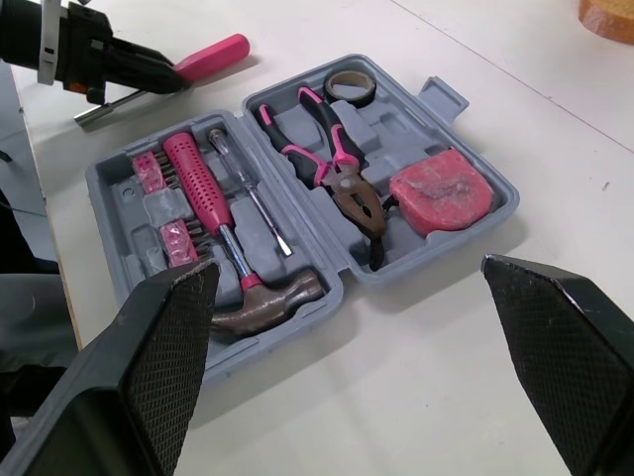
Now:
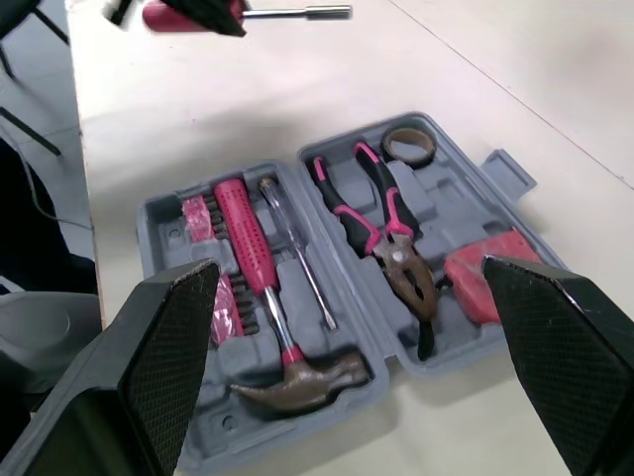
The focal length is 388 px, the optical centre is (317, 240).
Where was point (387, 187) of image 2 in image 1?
[332, 124]
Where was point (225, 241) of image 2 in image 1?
[178, 190]
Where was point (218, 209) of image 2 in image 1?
[169, 163]
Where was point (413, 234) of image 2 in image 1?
[359, 163]
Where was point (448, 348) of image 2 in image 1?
[397, 258]
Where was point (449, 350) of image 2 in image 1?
[398, 259]
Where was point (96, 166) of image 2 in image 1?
[40, 136]
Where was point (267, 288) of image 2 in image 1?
[223, 226]
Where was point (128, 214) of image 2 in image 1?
[79, 180]
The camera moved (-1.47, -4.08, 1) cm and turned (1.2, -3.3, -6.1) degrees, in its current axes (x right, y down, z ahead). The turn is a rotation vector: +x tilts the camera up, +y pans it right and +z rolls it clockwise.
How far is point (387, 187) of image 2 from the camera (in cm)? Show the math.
Same point in image 1: (332, 124)
Lens distortion: small
With the camera's turn undone = (332, 124) rotated by (-1.2, 3.3, 6.1) degrees = (366, 136)
Shift in y = 136 - 187 = -51 px
Pixels from centre = 136 - 240 = -104 px
Depth = (focal length · move down - pixels from centre · move ahead) / shift = (388 · (-4.08) - (-104) · 1) / (-51) = (-1583.04 - (-104)) / (-51) = -1479.04 / (-51) = 29.0 cm
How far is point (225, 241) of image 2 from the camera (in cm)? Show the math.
Same point in image 1: (178, 190)
Lens distortion: small
With the camera's turn undone = (178, 190) rotated by (-1.2, 3.3, 6.1) degrees = (209, 186)
Shift in y = 186 - 241 = -55 px
Pixels from centre = 186 - 240 = -54 px
Depth = (focal length · move down - pixels from centre · move ahead) / shift = (388 · (-4.08) - (-54) · 1) / (-55) = (-1583.04 - (-54)) / (-55) = -1529.04 / (-55) = 27.8 cm
